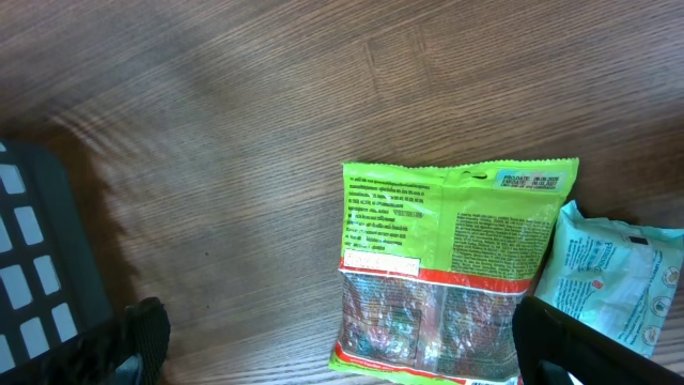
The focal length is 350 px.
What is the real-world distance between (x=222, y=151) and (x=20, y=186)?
0.450ft

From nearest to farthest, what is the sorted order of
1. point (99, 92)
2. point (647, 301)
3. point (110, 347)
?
point (110, 347)
point (647, 301)
point (99, 92)

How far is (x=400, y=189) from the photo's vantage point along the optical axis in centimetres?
22.4

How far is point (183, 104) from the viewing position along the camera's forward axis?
0.870 ft

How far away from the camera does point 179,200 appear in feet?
0.904

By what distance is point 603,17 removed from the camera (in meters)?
0.219

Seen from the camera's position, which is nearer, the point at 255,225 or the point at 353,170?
the point at 353,170

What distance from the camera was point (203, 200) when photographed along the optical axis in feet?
0.894

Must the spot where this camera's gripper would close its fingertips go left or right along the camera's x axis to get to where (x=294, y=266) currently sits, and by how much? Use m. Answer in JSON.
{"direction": "left", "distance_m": 0.037}

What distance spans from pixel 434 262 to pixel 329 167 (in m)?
0.099

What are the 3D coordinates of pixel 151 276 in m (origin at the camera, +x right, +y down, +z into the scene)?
(-0.160, 0.069, 0.287)

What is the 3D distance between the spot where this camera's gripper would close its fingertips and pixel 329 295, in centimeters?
17.8

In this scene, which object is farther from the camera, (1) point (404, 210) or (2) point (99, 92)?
(2) point (99, 92)

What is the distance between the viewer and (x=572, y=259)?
209 mm

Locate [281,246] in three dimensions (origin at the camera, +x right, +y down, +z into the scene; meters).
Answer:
(-0.048, 0.041, 0.268)

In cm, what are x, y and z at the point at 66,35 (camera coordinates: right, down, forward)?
(-21.9, -12.5, 27.1)

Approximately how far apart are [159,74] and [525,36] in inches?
10.39

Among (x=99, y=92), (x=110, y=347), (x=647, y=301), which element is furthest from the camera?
(x=99, y=92)

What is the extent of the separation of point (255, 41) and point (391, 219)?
0.161 meters

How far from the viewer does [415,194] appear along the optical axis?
0.223m

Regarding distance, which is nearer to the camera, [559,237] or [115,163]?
[559,237]

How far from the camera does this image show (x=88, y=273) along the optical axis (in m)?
0.279

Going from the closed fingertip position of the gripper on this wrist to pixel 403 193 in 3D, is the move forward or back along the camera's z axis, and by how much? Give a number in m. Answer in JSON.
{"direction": "forward", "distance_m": 0.128}

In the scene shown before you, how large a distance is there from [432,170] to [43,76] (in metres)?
0.316

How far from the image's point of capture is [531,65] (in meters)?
0.228

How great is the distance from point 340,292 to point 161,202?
6.28 inches

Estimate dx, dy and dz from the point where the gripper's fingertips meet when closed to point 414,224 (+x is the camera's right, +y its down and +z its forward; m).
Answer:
(0.046, -0.014, 0.128)
